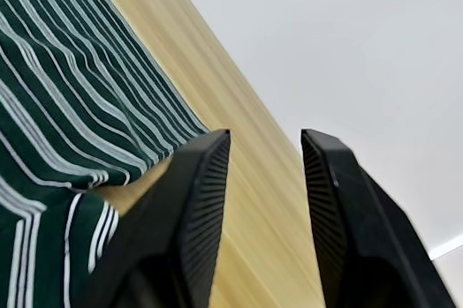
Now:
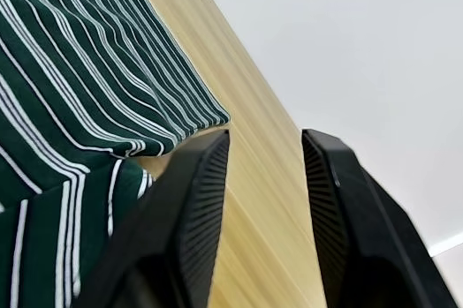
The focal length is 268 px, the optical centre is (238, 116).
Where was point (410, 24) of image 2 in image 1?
[386, 36]
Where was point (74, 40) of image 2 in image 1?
[40, 69]
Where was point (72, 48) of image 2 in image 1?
[36, 78]
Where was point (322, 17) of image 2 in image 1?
[302, 31]
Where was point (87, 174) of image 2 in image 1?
[42, 212]
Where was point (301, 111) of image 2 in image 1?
[286, 123]
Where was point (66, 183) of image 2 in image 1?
[20, 222]
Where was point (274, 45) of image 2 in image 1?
[256, 59]
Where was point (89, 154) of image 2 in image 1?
[47, 190]
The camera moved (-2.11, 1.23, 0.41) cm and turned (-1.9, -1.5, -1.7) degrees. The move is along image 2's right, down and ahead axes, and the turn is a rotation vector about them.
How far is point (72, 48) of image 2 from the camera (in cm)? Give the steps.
In image 1: (36, 78)
Lens distortion: small
Without the rotation = (36, 78) rotated by (1.9, 1.5, 1.7) degrees = (47, 64)
Shift in x = 47 - 72 = -25 px
Pixels from centre = 47 - 238 = -191 px
Depth = (focal length * move right - pixels from centre * move ahead) / shift = (268 * (-2.11) - (-191) * 0.41) / (-25) = (-565.48 - (-78.31)) / (-25) = -487.17 / (-25) = 19.5 cm
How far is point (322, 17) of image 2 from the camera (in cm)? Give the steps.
In image 1: (302, 31)
Lens distortion: small
Without the rotation = (302, 31) rotated by (1.9, 1.5, 1.7) degrees = (313, 23)
Shift in x = 313 - 322 = -9 px, too small to triangulate
Estimated depth ≈ 61.4 cm
